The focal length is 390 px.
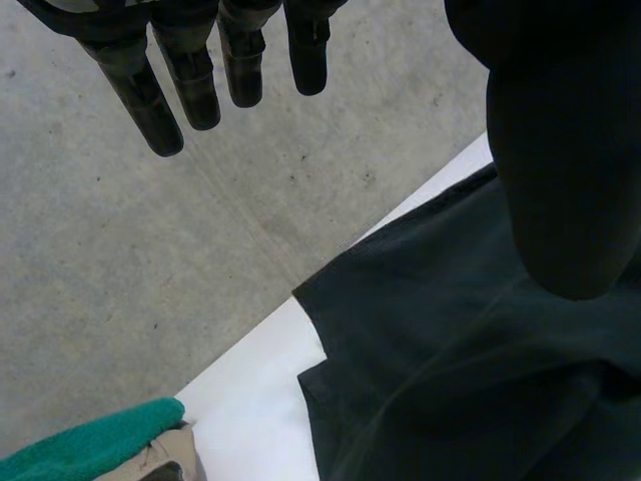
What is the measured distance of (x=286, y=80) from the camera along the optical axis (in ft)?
2.12

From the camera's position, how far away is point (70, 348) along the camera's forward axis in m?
0.55

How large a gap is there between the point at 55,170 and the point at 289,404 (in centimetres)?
46.8

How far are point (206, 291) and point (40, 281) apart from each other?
22.3 centimetres

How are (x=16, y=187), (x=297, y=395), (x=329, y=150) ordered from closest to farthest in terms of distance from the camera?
(x=297, y=395)
(x=16, y=187)
(x=329, y=150)

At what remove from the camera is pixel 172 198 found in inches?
23.34

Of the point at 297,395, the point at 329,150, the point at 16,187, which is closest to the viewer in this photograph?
the point at 297,395

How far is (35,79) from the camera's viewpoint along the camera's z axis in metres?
0.54

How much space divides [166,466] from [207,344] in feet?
1.22

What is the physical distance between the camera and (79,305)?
0.56m

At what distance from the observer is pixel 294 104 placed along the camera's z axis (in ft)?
2.14

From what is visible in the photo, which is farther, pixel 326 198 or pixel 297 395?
pixel 326 198

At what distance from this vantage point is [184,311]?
0.60 m

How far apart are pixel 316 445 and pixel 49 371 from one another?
1.544 feet

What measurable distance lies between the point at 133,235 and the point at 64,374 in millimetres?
215

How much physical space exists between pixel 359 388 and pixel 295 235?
15.58 inches

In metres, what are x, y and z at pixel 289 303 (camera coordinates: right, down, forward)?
(-0.049, 0.093, 0.617)

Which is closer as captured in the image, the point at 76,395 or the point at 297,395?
the point at 297,395

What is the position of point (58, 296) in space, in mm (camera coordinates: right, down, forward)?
(-368, 73, 546)

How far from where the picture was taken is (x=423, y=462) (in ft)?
0.66

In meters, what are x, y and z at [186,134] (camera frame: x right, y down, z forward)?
(-0.206, -0.167, 0.599)

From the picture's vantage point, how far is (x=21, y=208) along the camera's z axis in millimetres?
532

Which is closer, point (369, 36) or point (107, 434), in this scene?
point (107, 434)
